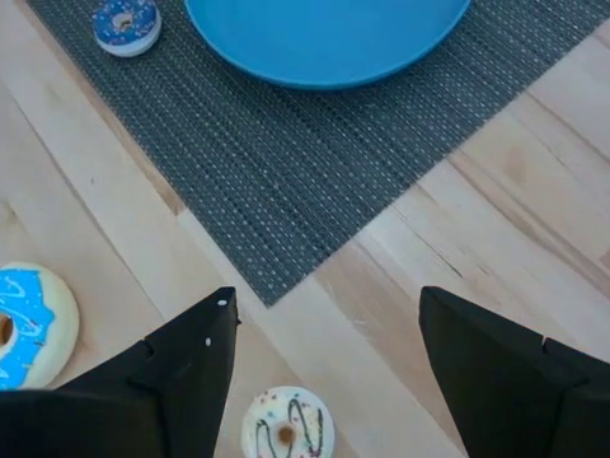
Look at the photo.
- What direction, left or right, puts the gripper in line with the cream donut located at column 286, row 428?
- left
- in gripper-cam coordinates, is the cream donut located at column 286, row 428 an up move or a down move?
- down
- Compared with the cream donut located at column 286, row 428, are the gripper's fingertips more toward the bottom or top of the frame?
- top
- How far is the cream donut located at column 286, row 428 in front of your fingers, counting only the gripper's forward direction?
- approximately 7.7 cm
